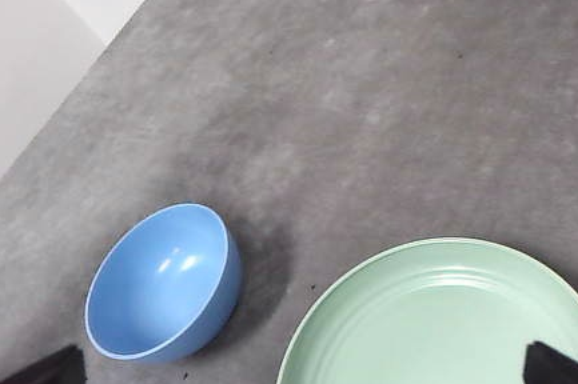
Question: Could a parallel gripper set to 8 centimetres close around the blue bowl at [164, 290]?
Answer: No.

